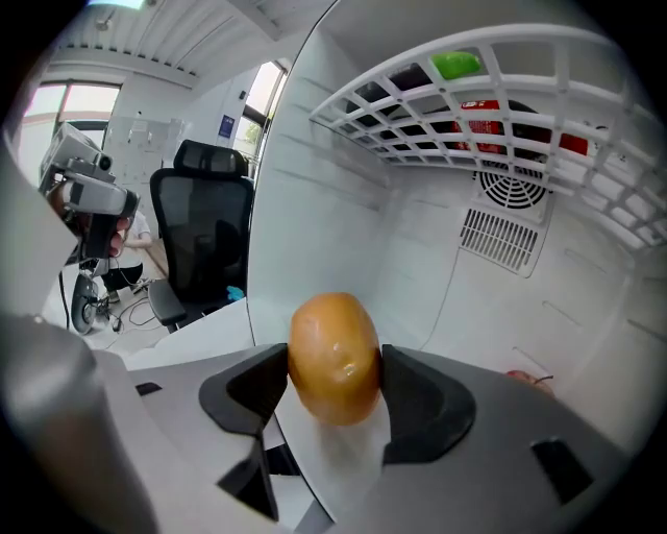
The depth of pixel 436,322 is 18.6 centimetres.
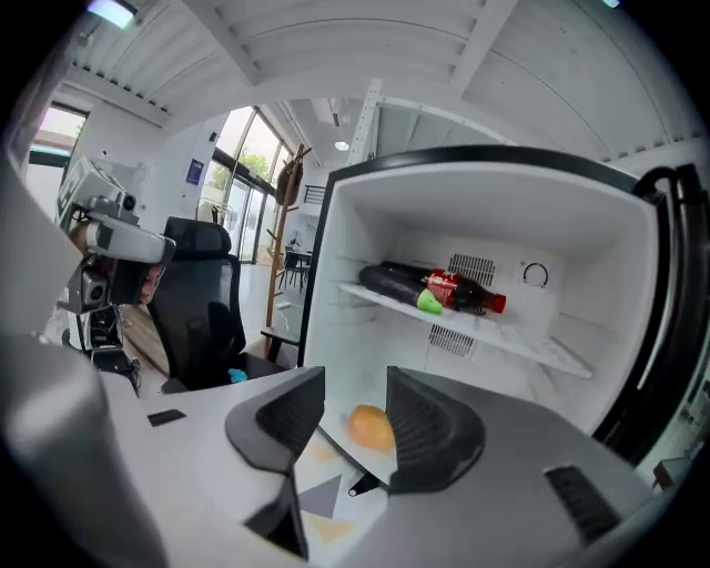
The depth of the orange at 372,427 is 22.2 centimetres.
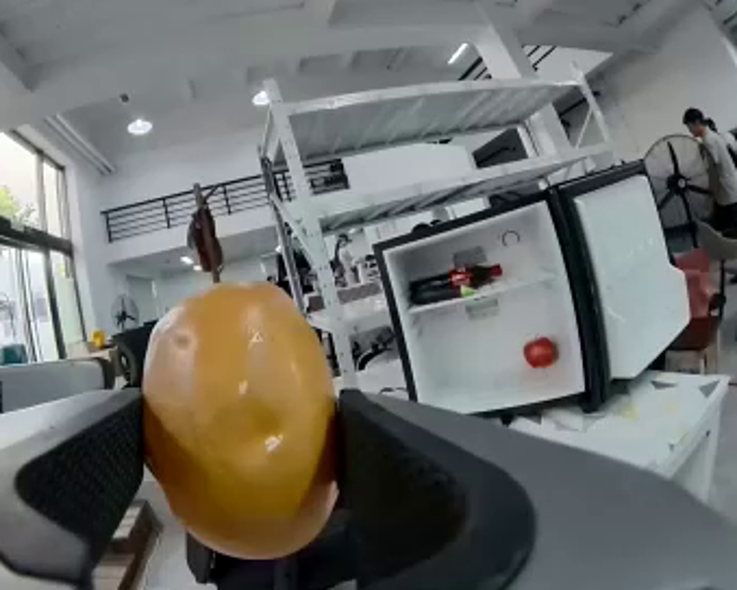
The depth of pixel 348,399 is 10.0 centimetres.
